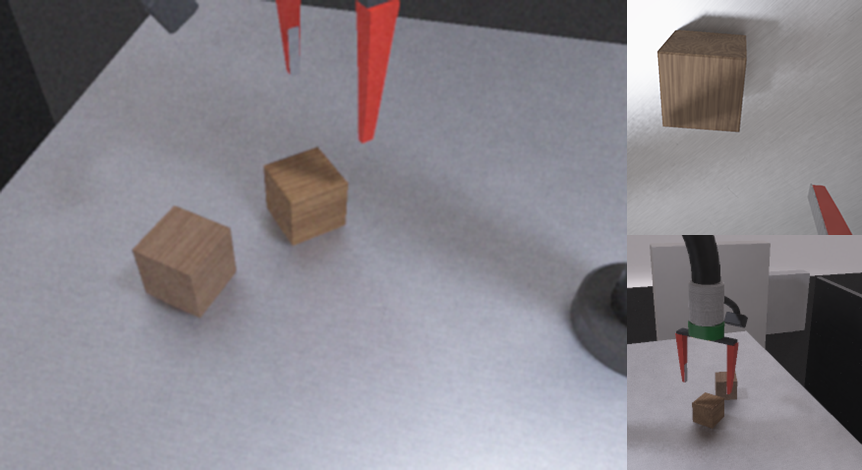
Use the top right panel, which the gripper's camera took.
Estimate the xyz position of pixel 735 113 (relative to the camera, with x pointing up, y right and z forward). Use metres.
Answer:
(0.002, -0.005, 0.162)

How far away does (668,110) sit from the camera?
6.33 inches

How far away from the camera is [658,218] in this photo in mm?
284

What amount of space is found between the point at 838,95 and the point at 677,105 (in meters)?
0.122

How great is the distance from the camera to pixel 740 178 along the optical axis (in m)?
0.254

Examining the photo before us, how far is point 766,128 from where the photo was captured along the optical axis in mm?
225

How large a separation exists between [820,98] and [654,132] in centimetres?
13.6

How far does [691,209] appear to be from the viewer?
0.276 meters

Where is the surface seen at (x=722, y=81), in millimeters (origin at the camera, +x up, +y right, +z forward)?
(20, -12, 151)

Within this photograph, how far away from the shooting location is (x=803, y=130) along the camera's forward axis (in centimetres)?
22.6

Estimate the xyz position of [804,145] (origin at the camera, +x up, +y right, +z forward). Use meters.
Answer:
(-0.024, 0.051, 0.234)

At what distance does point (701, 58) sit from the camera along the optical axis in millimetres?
145

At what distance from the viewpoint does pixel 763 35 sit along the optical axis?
0.186 metres

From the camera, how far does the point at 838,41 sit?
7.43 inches
